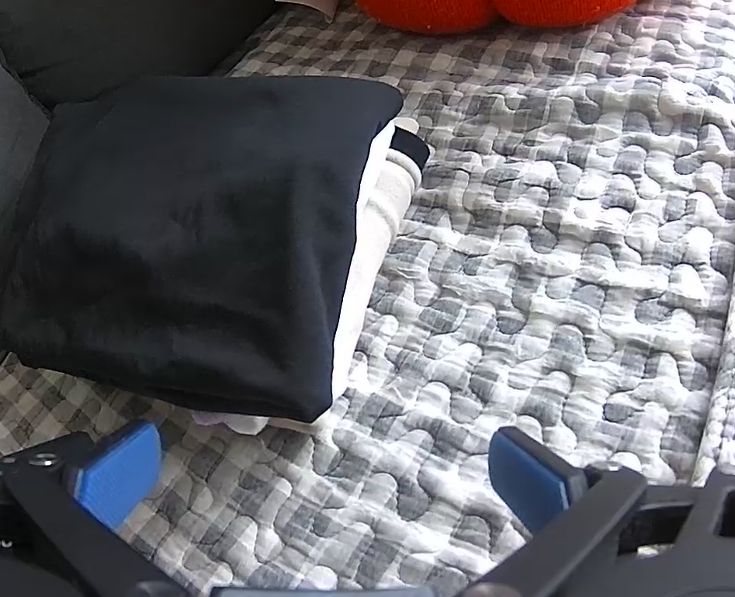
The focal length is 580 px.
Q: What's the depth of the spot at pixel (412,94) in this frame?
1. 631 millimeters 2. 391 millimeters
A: 2
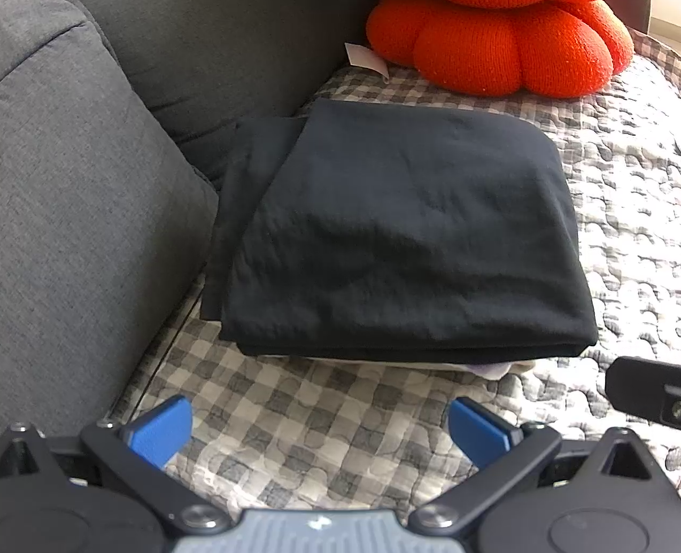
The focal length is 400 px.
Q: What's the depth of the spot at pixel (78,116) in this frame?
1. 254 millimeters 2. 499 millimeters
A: 1
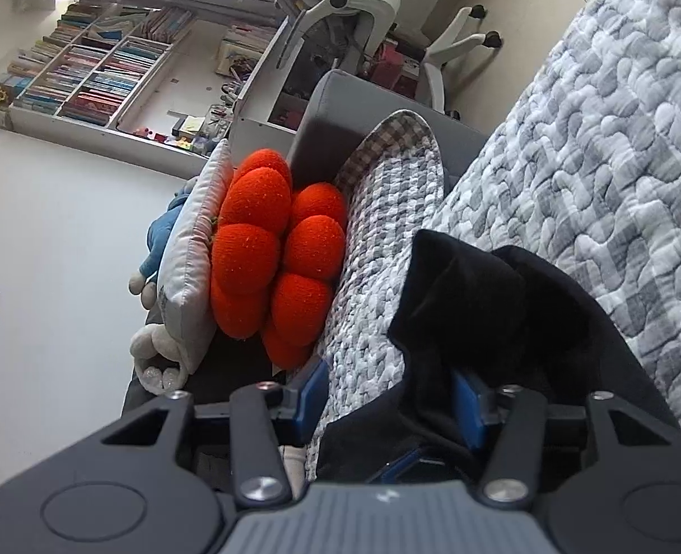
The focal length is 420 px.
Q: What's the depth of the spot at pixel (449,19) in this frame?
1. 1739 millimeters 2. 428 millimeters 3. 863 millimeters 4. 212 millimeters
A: 1
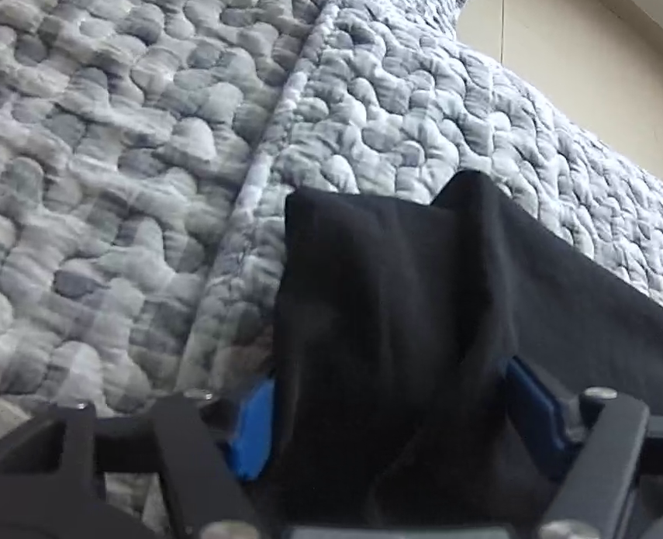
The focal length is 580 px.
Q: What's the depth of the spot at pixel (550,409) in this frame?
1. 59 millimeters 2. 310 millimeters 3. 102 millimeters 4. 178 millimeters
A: 3
